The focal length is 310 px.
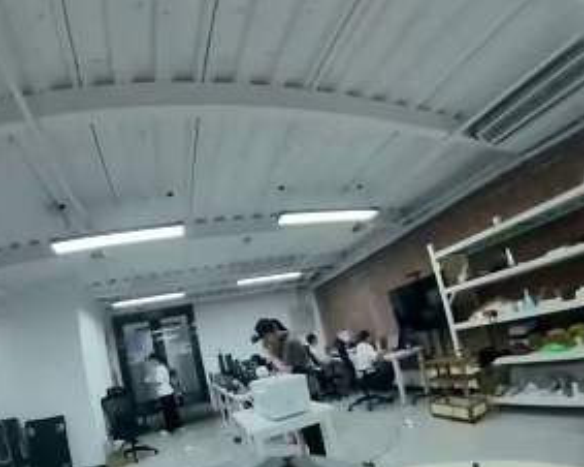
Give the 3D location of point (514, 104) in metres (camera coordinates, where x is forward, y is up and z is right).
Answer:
(2.272, 1.137, 1.813)

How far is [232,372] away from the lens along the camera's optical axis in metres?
3.656

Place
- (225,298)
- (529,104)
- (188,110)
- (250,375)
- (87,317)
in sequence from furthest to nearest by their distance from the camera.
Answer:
(225,298) > (87,317) > (250,375) > (529,104) > (188,110)

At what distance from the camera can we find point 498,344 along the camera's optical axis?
3.058m

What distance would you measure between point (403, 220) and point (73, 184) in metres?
4.183

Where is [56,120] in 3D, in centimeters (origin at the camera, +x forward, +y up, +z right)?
(152.1, 68.8, -130.2)

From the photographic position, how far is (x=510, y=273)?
2.637 meters

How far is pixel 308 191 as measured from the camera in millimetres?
3621

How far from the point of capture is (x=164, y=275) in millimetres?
4740

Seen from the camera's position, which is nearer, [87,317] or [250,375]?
[250,375]

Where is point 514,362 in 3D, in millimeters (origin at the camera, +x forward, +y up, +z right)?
(2457, -1149, 2172)

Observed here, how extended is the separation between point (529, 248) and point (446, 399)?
192.1 centimetres

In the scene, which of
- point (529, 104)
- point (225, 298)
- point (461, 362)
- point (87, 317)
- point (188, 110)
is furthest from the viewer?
point (225, 298)

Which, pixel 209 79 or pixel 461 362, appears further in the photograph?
pixel 461 362

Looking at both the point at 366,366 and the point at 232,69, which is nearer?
the point at 232,69

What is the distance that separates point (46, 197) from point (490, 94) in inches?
154.93

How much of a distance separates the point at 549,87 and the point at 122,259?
488.1cm

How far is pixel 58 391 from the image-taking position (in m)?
3.204

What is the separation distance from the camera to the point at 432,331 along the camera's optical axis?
387.7 centimetres

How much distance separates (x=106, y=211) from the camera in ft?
9.415

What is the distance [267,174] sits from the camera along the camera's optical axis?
10.156 ft

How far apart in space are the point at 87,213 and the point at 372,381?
14.111 feet

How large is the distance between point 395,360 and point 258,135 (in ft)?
11.240
